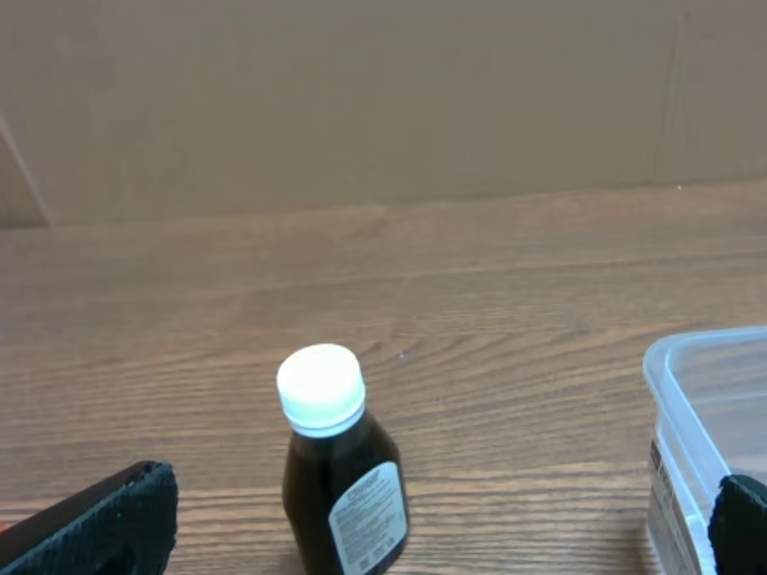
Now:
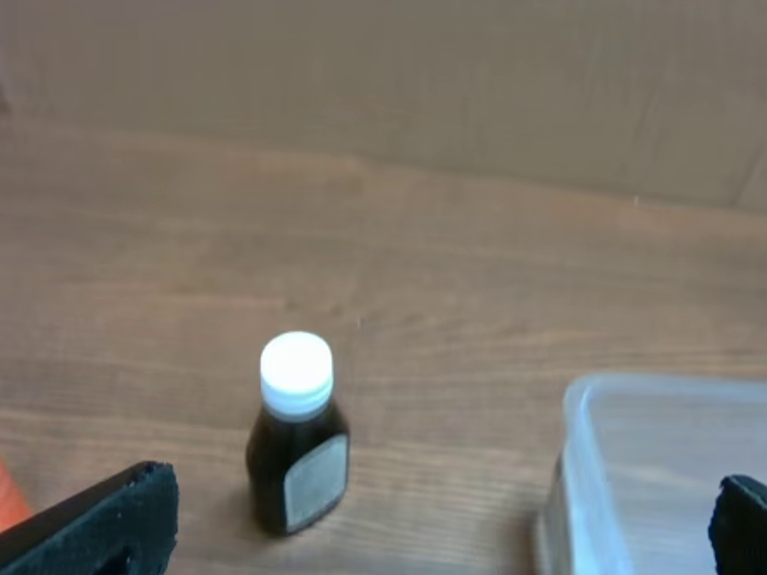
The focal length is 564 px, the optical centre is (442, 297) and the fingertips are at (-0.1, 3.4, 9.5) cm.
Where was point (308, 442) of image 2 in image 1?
[350, 469]
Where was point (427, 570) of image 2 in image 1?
out of view
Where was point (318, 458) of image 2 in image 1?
[367, 491]
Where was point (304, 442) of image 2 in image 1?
[345, 468]
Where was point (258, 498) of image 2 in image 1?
[305, 549]
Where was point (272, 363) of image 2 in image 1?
[290, 380]
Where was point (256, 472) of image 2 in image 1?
[296, 513]
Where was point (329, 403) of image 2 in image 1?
[364, 420]
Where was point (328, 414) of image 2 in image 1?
[367, 434]
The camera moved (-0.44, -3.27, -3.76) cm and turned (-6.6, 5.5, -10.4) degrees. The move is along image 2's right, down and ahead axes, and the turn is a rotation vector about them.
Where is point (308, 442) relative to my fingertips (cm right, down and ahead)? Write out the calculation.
Same point in image 1: (350, 469)
Lens distortion: small
With the camera's turn undone = (350, 469) rotated by (6.6, -5.5, 10.4) degrees = (273, 379)
Disparity in y = 379 − 442 = -63 px
Pixels from centre = 379 − 297 = 82 px
Depth = (focal length × move down − pixels from centre × move ahead) ÷ disparity = (564 × (-3.27) − 82 × (-3.76)) ÷ (-63) = (-1844.28 − (-308.32)) ÷ (-63) = -1535.96 ÷ (-63) = 24.4 cm
Right of the camera = (x − centre x) × depth ÷ focal length = (308 − 442) × 24.4 ÷ 564 = -5.8 cm
Down from the camera = (y − centre y) × depth ÷ focal length = (442 − 297) × 24.4 ÷ 564 = 6.3 cm
From the fingertips = (right, down, depth) − fingertips = (-5.8, 6.3, 24.4) − (-0.1, 3.4, 9.5) = (-5.7, 2.9, 14.9) cm
Would closing now pinch that exact spot? no
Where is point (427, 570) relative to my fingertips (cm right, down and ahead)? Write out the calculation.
Same point in image 1: out of view, so can't triangulate
Depth ≈ 28.2 cm
Right of the camera ≈ -0.8 cm
Down from the camera ≈ 13.8 cm
From the fingertips = (right, down, depth) − fingertips = (-0.8, 13.8, 28.2) − (-0.1, 3.4, 9.5) = (-0.7, 10.4, 18.7) cm
Would closing now pinch that exact spot? no
